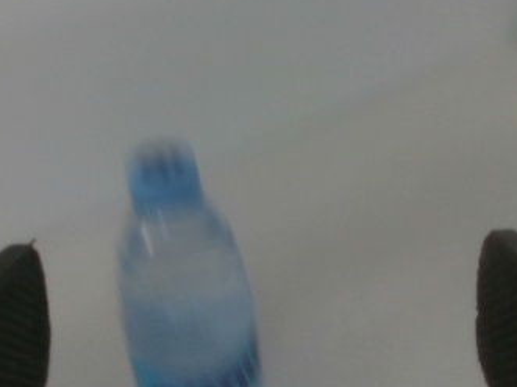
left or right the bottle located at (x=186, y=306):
left
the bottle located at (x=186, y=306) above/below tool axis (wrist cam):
down 126 mm
